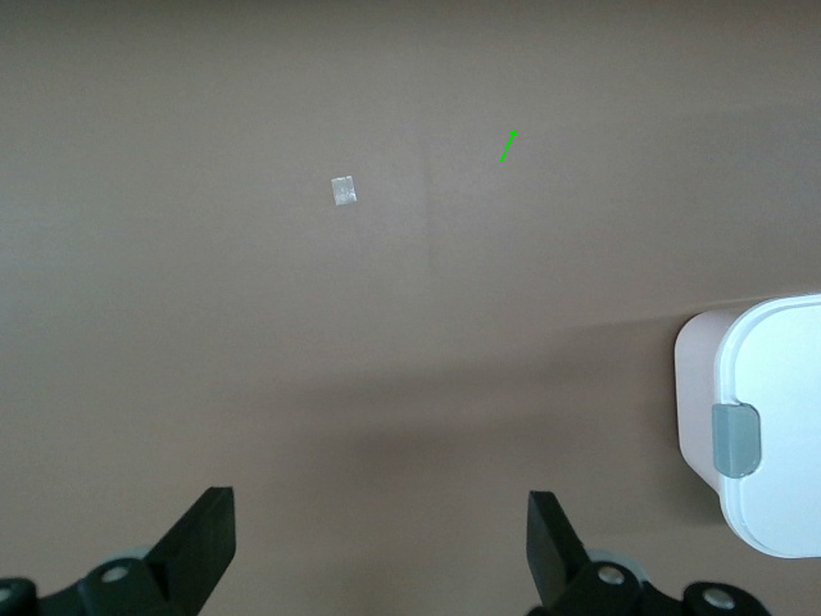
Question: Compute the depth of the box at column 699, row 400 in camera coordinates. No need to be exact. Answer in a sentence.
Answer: The distance from the camera to the box at column 699, row 400 comes out to 50 cm.

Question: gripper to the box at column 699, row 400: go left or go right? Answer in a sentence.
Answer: Measured against the claw, the box at column 699, row 400 lies right.

